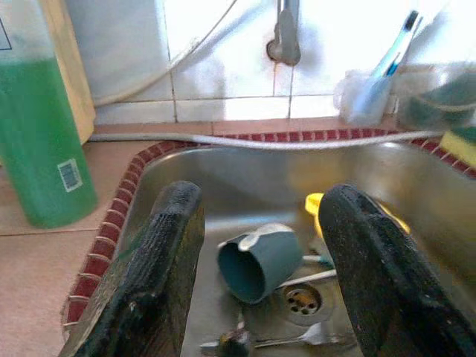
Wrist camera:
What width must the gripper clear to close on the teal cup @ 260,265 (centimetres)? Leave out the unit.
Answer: 7.5
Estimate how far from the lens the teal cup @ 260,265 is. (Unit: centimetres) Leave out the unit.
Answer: 34.5
